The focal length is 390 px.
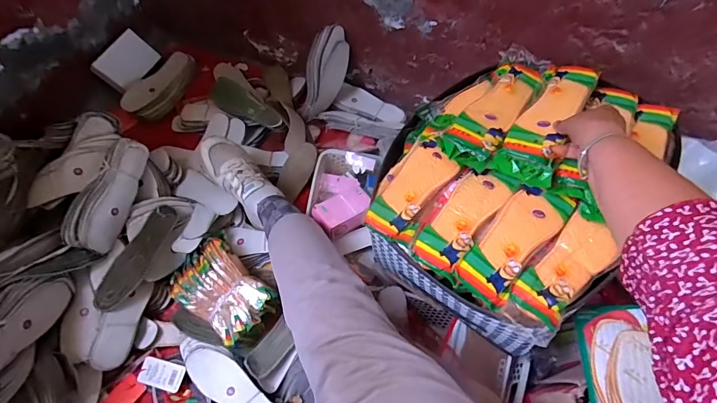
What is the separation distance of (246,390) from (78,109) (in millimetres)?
837

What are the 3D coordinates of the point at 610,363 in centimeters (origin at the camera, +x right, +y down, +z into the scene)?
(31.8, 20.5, 49.2)

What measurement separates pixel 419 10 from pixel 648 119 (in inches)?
18.85

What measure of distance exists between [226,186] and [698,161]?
3.113ft

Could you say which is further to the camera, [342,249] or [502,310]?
[342,249]

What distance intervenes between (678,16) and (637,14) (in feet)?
0.199

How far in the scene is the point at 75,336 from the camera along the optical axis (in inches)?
28.45

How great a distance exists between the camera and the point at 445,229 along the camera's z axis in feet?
1.736

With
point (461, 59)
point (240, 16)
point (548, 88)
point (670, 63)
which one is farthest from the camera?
point (240, 16)

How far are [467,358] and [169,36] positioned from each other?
1216mm

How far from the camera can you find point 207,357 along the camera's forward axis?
728mm

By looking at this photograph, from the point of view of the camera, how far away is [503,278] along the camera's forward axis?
1.593 feet

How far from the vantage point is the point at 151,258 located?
778 mm

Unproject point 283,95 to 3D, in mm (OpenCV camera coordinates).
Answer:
(-201, -287, 1055)

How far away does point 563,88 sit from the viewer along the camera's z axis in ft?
1.980

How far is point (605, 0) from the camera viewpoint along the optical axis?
680 millimetres

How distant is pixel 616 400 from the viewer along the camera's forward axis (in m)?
0.467

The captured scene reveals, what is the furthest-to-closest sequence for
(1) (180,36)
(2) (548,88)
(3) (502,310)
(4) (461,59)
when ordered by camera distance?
(1) (180,36)
(4) (461,59)
(2) (548,88)
(3) (502,310)

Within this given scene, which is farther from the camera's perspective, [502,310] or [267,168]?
[267,168]

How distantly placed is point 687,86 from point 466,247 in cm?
60.7

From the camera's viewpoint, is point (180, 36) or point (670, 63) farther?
point (180, 36)

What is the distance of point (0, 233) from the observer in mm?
773

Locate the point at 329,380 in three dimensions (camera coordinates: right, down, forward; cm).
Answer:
(-3.4, 21.1, 46.0)
